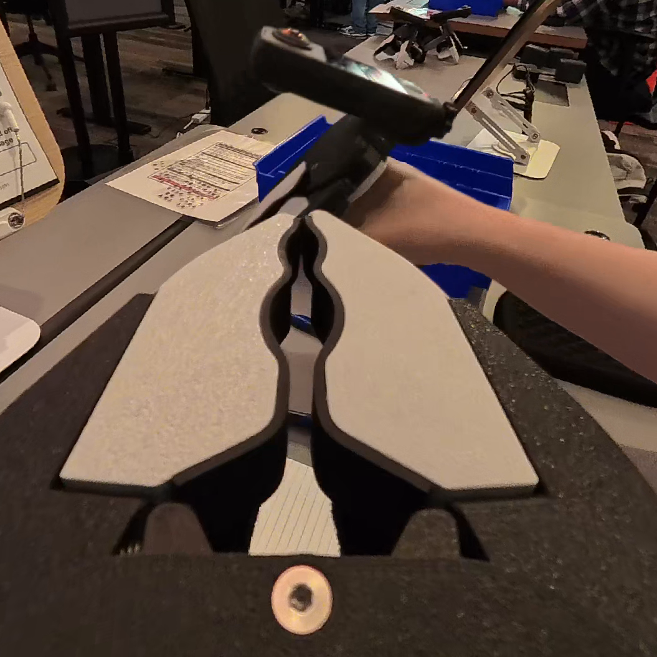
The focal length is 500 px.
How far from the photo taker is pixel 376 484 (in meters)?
0.072

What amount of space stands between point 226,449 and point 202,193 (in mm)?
680

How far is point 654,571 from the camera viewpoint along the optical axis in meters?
0.063

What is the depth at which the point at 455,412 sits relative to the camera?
7.8 centimetres

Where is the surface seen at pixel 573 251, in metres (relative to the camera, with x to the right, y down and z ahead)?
(0.157, -0.053, 0.326)

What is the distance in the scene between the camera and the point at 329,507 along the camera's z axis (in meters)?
0.384

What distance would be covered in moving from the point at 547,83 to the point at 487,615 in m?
1.786

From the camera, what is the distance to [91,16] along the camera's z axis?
2.577 ft

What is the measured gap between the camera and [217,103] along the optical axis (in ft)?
3.985

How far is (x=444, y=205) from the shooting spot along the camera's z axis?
0.324 metres

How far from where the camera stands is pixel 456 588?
0.056 meters

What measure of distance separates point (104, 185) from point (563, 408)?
0.738 m

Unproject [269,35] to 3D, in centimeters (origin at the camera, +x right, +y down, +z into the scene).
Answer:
(-3.3, -16.4, 25.4)

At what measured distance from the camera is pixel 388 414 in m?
0.077

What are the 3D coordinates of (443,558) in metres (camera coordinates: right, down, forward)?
(0.013, 0.024, 0.061)
